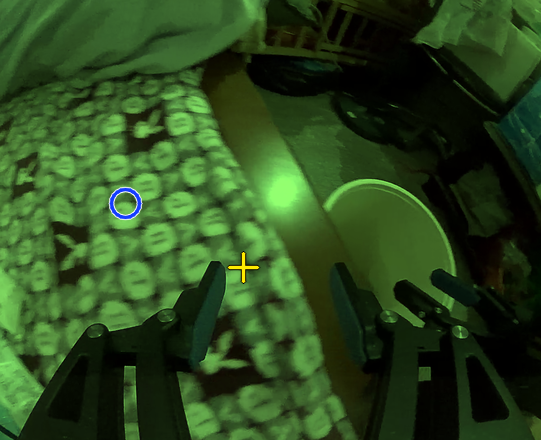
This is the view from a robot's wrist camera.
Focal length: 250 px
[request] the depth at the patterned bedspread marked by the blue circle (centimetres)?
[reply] Close to 19 cm.
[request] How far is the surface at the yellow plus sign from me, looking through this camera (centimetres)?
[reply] 17 cm, roughly.
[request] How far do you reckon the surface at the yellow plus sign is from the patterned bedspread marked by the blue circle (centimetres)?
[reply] Around 11 cm, point to point.
